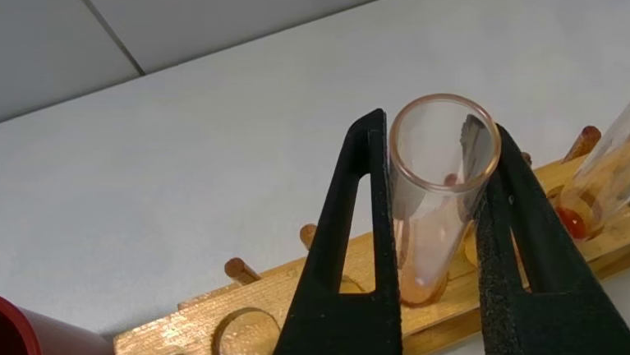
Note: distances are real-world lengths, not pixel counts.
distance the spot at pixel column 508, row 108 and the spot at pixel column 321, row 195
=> The spot at pixel column 321, row 195 lies at a distance from the spot at pixel column 508, row 108 of about 11.9 cm.
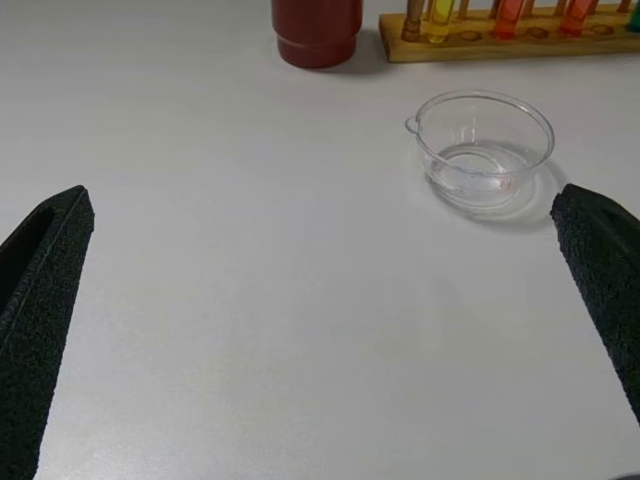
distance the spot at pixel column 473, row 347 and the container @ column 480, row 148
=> The container @ column 480, row 148 lies at a distance from the spot at pixel column 473, row 347 of about 17.0 cm.
